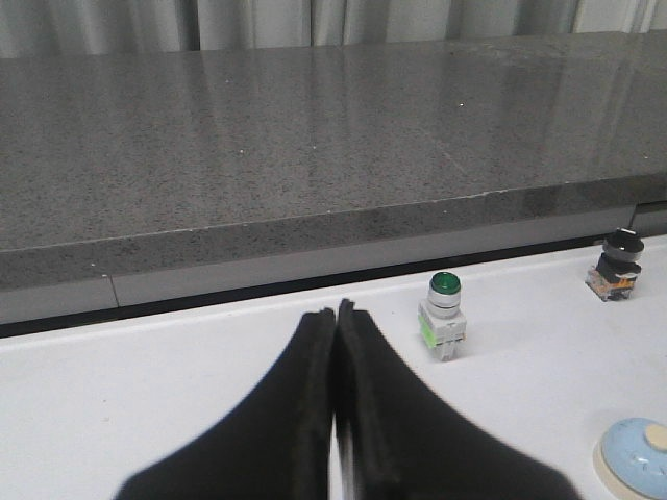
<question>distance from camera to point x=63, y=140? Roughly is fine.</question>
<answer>62 centimeters</answer>
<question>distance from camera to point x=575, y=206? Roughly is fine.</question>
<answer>56 centimeters</answer>
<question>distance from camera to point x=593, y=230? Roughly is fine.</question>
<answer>61 centimeters</answer>
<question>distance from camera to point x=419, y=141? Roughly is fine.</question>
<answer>63 centimeters</answer>
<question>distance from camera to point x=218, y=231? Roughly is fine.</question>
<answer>47 centimeters</answer>
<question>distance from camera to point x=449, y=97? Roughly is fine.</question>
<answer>76 centimeters</answer>
